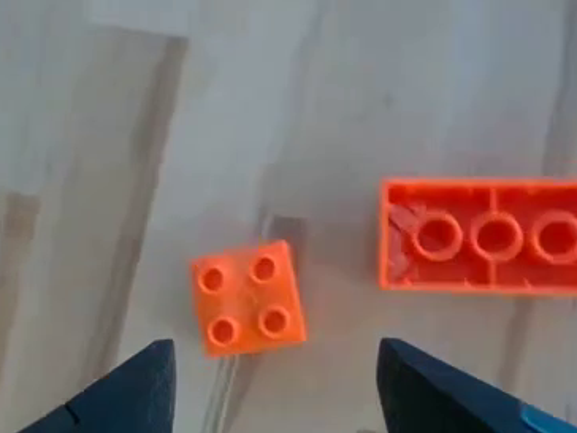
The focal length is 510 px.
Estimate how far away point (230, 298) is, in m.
0.159
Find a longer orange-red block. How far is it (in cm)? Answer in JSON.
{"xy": [504, 237], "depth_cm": 14.5}
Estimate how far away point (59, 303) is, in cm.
19.2
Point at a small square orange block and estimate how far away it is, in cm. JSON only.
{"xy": [249, 297], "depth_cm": 15.8}
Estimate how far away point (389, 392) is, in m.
0.097
